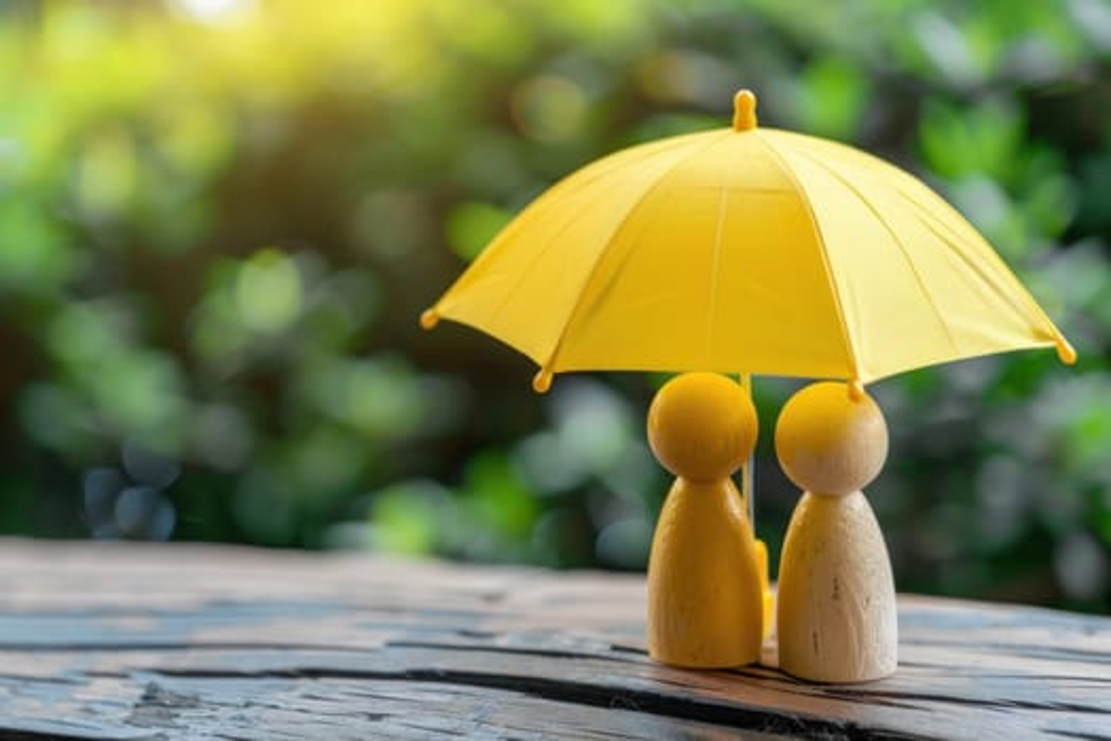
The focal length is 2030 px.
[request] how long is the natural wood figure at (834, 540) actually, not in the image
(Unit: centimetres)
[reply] 6.4 cm.
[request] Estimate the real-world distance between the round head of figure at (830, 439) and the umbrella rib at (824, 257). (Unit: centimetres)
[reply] Close to 4.6 cm.
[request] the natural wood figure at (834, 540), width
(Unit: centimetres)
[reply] 2.1 cm
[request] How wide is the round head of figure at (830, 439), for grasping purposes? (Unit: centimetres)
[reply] Something like 2.4 cm.
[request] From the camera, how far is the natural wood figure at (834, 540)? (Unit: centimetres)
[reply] Roughly 44.1 cm.
